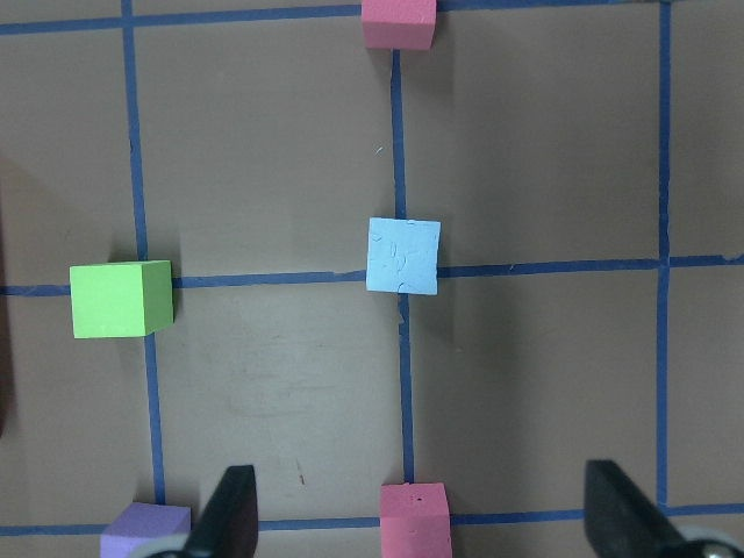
Would the hand remain short of the block at (120, 299) following a 0.4 m forward move along its axis? True or false?
false
If I want the fingers aimed exactly at the block at (120, 299), how do I shift them without going forward? Answer in a sentence.
To face the block at (120, 299) head-on, the hand should translate 0.229 m left and 0.009 m up.
